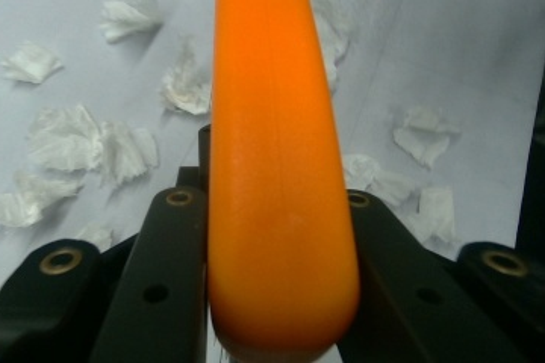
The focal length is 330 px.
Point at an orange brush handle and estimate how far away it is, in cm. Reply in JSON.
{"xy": [283, 276], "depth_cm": 6.2}
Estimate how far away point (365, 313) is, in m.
0.063
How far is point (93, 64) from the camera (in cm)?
23.2
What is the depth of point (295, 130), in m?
0.075
